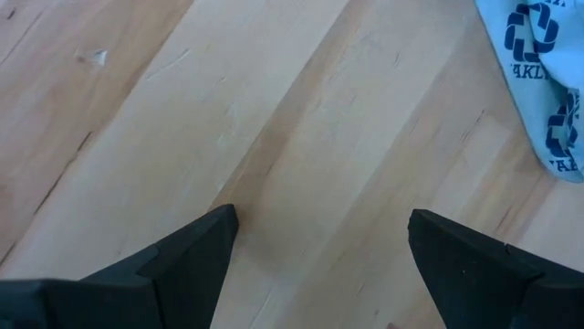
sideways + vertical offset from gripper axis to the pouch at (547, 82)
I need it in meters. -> The gripper should go 0.096 m right and 0.047 m up.
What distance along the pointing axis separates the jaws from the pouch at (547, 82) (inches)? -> Looks like 1.2 in.
